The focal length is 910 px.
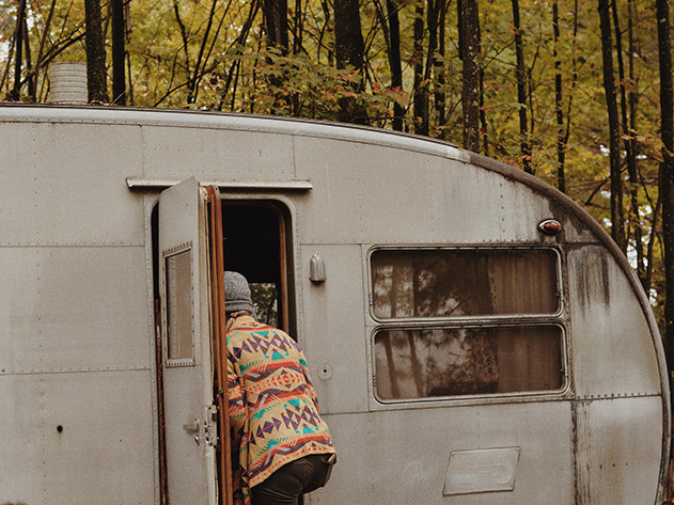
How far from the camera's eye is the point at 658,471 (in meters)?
5.79

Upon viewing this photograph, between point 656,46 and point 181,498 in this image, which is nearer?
point 181,498

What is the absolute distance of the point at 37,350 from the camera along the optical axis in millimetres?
4772

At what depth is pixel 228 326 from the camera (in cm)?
474

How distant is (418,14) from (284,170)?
6731 millimetres

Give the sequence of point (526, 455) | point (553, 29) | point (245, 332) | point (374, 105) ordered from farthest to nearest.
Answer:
1. point (553, 29)
2. point (374, 105)
3. point (526, 455)
4. point (245, 332)

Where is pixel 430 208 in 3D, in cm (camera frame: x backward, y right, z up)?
(-558, 57, 27)

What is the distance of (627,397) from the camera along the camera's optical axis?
5783mm

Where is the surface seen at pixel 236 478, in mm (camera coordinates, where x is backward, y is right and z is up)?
(-4712, -519, -1171)

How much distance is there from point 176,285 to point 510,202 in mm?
2193

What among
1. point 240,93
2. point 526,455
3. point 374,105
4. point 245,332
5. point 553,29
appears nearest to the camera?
point 245,332

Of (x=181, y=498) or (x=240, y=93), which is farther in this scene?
(x=240, y=93)

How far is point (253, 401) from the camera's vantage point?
4.56m

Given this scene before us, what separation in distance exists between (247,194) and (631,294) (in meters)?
2.55

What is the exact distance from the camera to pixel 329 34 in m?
12.5

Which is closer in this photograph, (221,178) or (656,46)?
(221,178)

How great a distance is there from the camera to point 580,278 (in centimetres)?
578

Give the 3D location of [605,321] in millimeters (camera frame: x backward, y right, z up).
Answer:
(-5789, 1693, -439)

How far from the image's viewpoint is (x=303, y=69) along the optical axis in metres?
8.90

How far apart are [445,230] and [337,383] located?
1167 mm

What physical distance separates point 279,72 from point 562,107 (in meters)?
5.65

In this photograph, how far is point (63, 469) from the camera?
4.74m

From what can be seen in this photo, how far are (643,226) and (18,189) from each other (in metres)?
11.4
